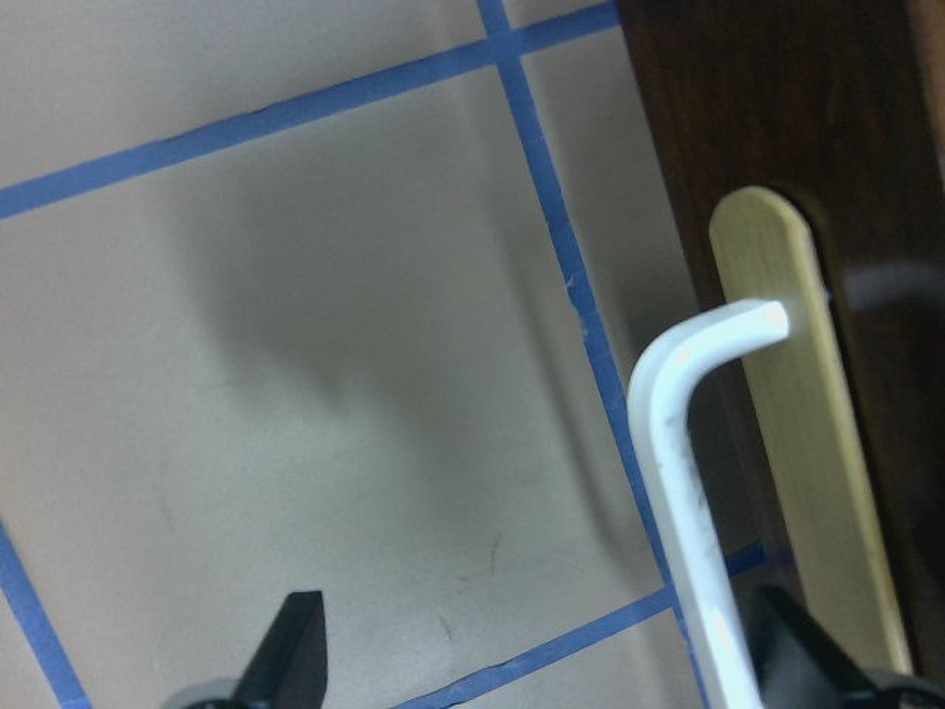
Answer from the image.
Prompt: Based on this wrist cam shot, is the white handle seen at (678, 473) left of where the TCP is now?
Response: Nope.

